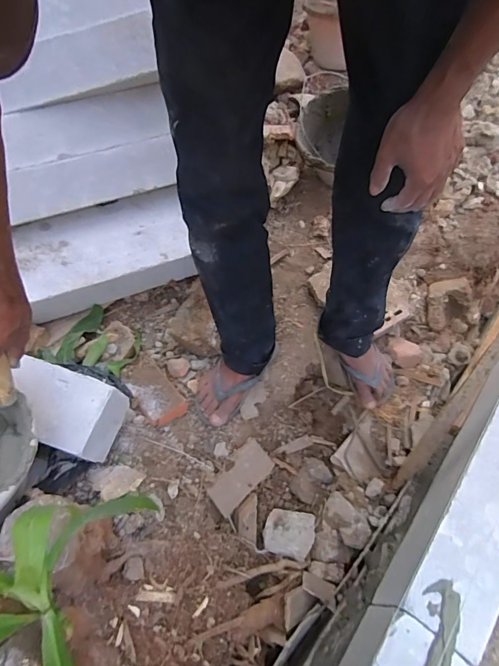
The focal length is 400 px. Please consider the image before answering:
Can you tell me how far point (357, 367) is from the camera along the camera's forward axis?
0.86 metres

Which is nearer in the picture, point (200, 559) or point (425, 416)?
point (200, 559)

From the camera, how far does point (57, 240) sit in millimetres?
848

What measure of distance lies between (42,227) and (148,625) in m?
0.77

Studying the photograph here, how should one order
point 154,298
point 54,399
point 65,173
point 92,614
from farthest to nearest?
point 154,298 → point 65,173 → point 54,399 → point 92,614

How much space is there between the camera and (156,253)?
2.800 ft

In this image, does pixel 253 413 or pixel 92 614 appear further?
pixel 253 413

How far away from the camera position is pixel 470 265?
101.1 cm

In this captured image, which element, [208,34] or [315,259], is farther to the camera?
[315,259]

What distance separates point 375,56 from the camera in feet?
1.45

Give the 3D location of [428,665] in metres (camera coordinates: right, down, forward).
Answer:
(0.212, 0.394, 0.468)

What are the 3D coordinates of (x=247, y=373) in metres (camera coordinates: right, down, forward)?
(-0.005, 0.085, 0.818)

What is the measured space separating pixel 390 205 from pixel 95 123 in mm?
606

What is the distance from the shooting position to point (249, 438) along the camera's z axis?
815 millimetres

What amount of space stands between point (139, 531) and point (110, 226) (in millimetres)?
615

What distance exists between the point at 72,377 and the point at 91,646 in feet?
1.25

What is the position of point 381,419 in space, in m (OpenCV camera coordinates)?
(0.293, 0.192, 0.878)

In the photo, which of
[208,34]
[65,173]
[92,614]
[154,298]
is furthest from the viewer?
[154,298]

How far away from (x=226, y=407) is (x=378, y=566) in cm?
39.1

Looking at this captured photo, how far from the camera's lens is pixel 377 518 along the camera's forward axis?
771 millimetres

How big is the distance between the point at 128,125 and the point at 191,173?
389 mm

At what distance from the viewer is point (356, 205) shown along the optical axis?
0.62 metres

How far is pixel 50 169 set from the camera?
0.79 m
